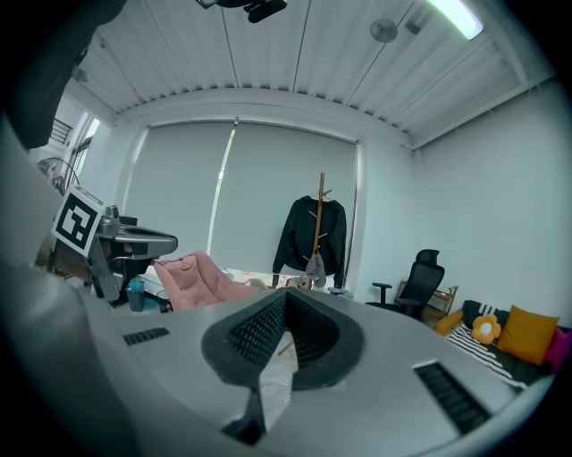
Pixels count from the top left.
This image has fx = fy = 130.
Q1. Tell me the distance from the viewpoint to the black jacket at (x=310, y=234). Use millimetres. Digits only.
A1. 1163

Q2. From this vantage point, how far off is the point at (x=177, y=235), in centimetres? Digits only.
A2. 150

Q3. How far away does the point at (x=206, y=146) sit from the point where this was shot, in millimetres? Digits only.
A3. 1579

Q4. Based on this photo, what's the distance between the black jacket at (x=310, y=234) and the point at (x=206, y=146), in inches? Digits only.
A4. 73

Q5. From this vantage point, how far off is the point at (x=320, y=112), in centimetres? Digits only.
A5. 145

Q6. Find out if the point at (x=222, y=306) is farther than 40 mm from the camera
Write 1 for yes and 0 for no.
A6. 1

